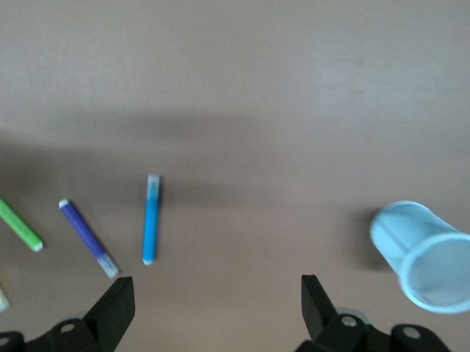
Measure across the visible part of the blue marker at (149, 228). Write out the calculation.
Actual span ≈ 13.5 cm
Opposite edges: (147, 264), (154, 173)
Apparent span = √((154 - 147)² + (264 - 173)²) = 91 px
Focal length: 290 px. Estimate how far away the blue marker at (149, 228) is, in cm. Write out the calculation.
Depth = focal length × actual span / apparent span = 290 × 13.5 / 91 = 43.0 cm
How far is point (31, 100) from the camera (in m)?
0.378
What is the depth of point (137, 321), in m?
0.454
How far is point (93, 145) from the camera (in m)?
0.386
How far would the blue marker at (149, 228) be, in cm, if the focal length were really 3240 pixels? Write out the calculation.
Depth = focal length × actual span / apparent span = 3240 × 13.5 / 91 = 480.7 cm
